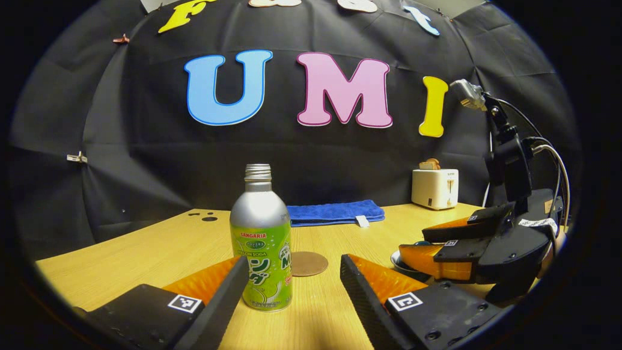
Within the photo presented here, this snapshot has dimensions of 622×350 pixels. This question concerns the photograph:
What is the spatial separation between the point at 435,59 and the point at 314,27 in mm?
582

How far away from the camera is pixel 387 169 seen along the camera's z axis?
721 mm

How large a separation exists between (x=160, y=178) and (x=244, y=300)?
667 millimetres

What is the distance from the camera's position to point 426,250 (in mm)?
184

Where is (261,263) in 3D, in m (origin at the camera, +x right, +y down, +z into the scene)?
(-0.045, 0.096, 0.161)

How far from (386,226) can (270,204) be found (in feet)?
1.464

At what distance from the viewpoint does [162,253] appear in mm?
276

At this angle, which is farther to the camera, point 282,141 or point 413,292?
point 282,141

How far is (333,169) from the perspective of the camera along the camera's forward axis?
2.249 feet

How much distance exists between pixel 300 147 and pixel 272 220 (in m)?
0.504

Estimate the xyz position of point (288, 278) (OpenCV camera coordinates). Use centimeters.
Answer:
(-2.2, 12.8, 18.1)

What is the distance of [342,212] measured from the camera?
0.618 meters

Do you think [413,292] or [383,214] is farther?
[383,214]

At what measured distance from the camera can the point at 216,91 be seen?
539 millimetres

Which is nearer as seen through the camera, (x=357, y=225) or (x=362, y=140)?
(x=357, y=225)

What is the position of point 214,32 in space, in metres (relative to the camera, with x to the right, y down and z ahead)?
(-0.362, -0.642, 0.480)

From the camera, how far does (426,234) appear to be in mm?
252

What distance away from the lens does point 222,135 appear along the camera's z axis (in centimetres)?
59.1

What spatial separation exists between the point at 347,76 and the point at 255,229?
0.643 m

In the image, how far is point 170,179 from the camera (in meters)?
0.597

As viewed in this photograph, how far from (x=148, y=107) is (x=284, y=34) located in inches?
24.27
